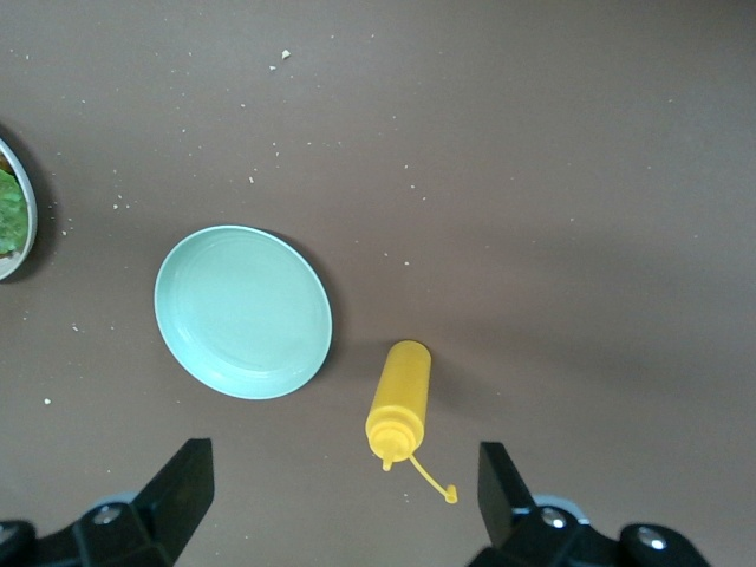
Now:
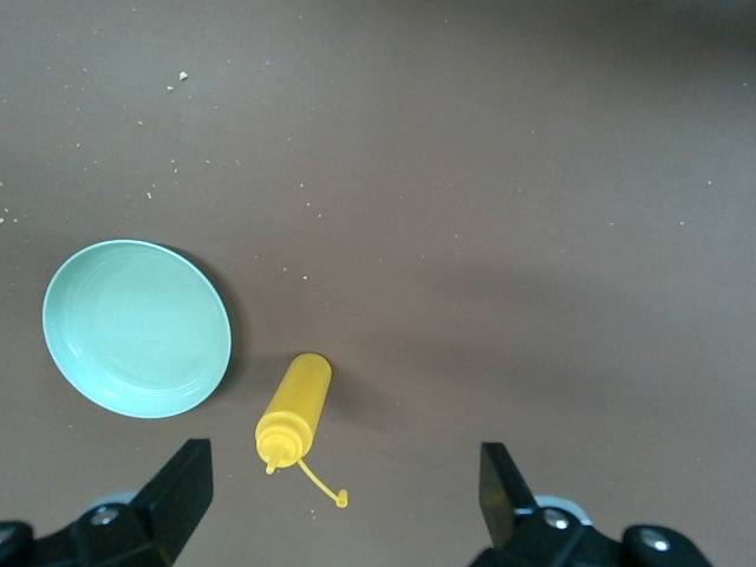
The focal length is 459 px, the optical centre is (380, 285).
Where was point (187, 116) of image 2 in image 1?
[289, 96]
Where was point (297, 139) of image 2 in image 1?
[402, 117]
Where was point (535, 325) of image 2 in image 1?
[659, 317]
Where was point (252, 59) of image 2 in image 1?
[356, 32]
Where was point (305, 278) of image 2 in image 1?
[406, 263]
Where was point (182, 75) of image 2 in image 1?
[284, 53]
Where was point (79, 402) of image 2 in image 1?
[186, 379]
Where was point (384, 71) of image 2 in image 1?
[500, 38]
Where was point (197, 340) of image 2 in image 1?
[297, 325]
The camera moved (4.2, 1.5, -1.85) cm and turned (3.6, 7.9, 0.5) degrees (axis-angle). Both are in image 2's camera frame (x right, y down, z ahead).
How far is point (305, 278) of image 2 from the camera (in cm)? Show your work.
Match in image 1: (406, 263)
Lens distortion: small
Corrected for the turn = (406, 263) rotated by (-3.6, -7.9, -0.5) degrees = (343, 292)
Disparity in x = 343 − 305 = 38 px
Pixels from centre = 343 − 380 = -37 px
Depth = (focal length × move right − pixels from centre × move ahead) ÷ disparity = (459 × 4.2 − (-37) × (-1.85)) ÷ 38 = (1927.8 − 68.45) ÷ 38 = 1859.35 ÷ 38 = 48.9 cm
